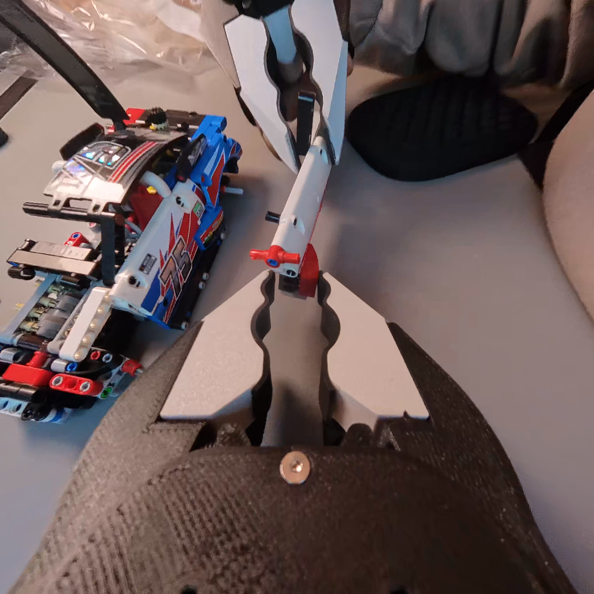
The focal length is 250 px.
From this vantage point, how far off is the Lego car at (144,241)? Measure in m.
0.148
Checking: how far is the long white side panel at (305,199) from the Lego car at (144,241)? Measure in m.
0.098
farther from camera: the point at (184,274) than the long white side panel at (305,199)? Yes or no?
Yes.
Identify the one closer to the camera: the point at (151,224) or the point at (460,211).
point at (151,224)
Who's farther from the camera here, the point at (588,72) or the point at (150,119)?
point at (588,72)
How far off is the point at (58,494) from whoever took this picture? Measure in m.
0.130
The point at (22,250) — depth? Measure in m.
0.141
